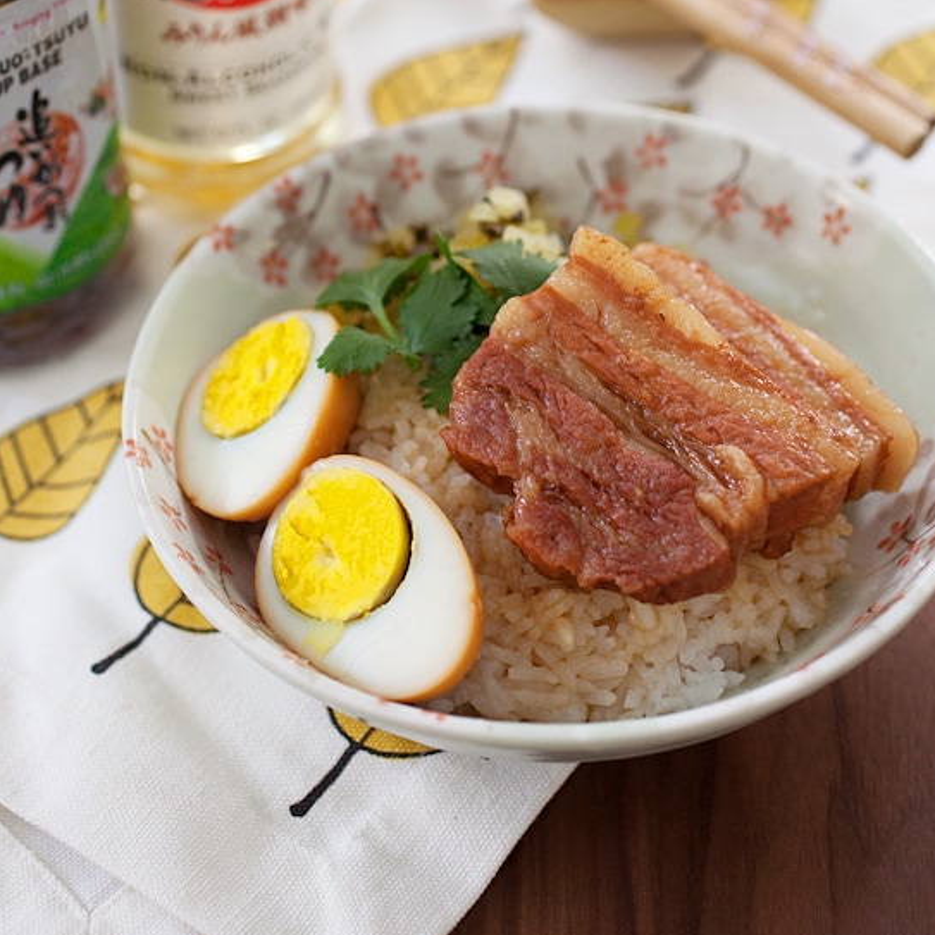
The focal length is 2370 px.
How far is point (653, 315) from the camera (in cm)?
44.8
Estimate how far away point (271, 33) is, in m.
0.530
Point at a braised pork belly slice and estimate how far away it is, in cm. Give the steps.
Pixel: (641, 410)
Edge pixels: (486, 341), (827, 520)
Size in the image = √((827 − 486)² + (520 − 341)²) = 385 px
Actual size ≈ 7.1 cm
Depth = focal length × actual size ÷ size in the image = 2370 × 7.1 ÷ 385 = 43.7 cm
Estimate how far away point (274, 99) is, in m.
0.542
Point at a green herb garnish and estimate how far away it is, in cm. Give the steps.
Pixel: (427, 309)
Edge pixels: (319, 359), (553, 260)
Size in the image = √((553 − 319)² + (359 − 260)²) = 254 px
Actual size ≈ 5.1 cm
Depth = focal length × actual size ÷ size in the image = 2370 × 5.1 ÷ 254 = 47.6 cm
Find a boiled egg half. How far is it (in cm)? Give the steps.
Pixel: (369, 581)
Edge pixels: (297, 484), (450, 687)
Size in the image = √((450 − 297)² + (687 − 484)²) = 254 px
Actual size ≈ 4.6 cm
Depth = focal length × actual size ÷ size in the image = 2370 × 4.6 ÷ 254 = 42.9 cm
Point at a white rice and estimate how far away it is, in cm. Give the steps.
Pixel: (598, 625)
Edge pixels: (350, 446), (777, 656)
Size in the image = √((777 − 350)² + (656 − 446)²) = 476 px
Actual size ≈ 8.9 cm
Depth = focal length × actual size ÷ size in the image = 2370 × 8.9 ÷ 476 = 44.3 cm
